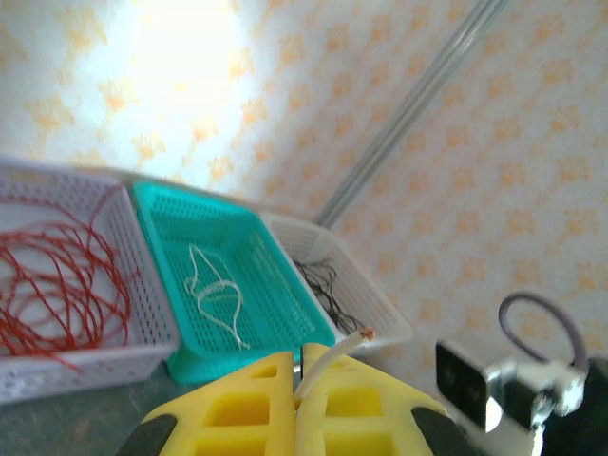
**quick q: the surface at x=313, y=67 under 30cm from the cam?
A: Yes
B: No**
B

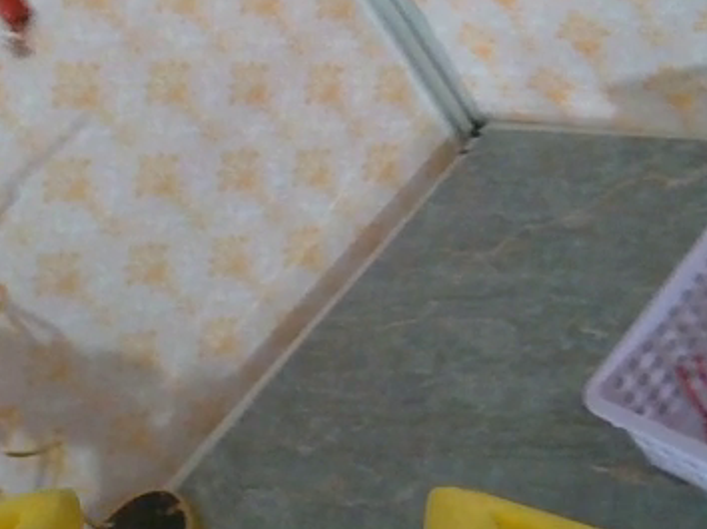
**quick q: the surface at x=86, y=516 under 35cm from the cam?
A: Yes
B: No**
B

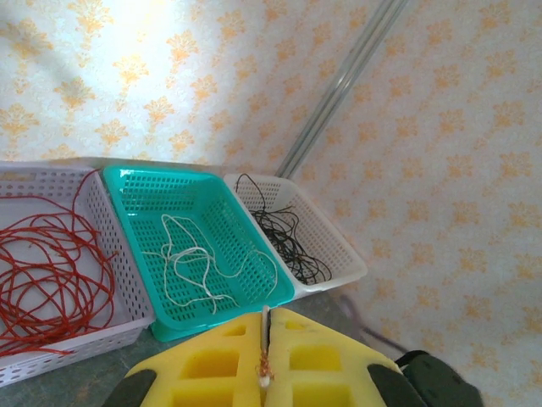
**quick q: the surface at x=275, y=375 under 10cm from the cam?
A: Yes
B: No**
A

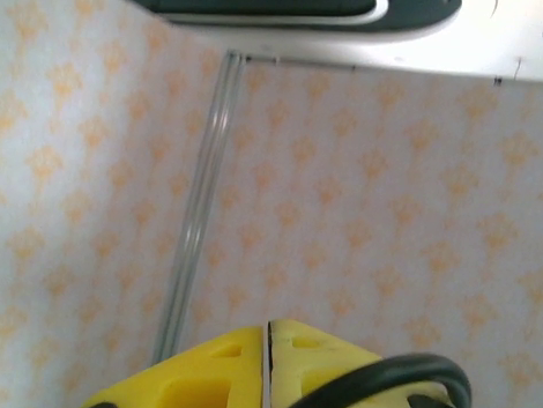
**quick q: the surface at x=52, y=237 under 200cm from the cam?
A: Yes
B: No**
A

